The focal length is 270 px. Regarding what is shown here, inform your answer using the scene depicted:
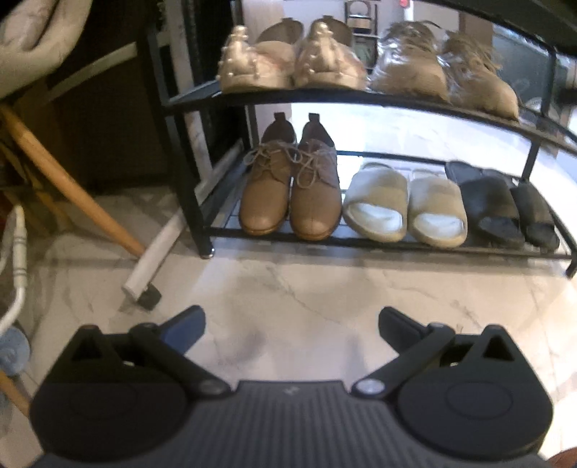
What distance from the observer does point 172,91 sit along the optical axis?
15.40 inches

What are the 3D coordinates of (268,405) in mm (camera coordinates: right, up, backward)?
(-5, -36, -52)

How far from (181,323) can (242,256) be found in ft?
1.127

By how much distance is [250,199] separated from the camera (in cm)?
41.0

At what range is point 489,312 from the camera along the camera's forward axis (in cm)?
32.1

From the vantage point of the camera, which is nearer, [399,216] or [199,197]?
[399,216]

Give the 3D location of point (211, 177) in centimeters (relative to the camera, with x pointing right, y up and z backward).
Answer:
(-15.4, 13.5, -50.3)

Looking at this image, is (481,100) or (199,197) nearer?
(481,100)

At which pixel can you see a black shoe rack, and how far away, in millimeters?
[325, 97], 243 millimeters

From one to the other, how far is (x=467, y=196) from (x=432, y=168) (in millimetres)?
185

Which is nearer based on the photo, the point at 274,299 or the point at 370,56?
the point at 274,299

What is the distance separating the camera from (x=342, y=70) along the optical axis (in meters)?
0.209

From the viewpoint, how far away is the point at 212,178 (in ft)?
1.654

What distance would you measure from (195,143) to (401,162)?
45.9 centimetres

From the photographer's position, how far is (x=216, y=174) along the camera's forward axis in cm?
51.6

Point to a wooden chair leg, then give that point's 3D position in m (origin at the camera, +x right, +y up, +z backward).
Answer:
(69, 180), at (-0.321, 0.095, -0.285)

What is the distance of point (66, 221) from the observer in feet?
1.732

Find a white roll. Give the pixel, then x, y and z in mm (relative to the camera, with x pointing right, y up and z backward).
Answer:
[155,259], at (-195, -21, -358)

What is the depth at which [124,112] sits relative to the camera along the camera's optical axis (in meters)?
0.432

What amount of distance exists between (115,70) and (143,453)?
1.961ft

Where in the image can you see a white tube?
[18,259]
